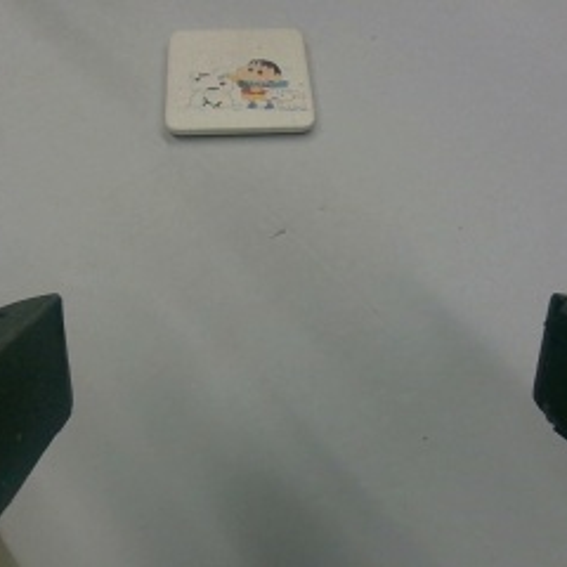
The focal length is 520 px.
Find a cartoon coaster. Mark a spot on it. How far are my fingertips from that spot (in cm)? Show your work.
Where the fingertips would meet: at (297, 313), depth ≈ 11.2 cm
Cartoon coaster: at (237, 74), depth ≈ 20.7 cm
Forward = object depth - fingertip depth = 20.7 - 11.2 = 9.5 cm
Right of the fingertips ≈ -1.7 cm
Down from the fingertips ≈ -9.1 cm
Total distance = sqrt(forward^2 + right^2 + down^2) = sqrt(9.5^2 + (-1.7)^2 + (-9.1)^2) = 13.3 cm
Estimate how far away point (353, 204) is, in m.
0.186
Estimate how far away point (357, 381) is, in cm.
15.7
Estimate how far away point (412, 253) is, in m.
0.177
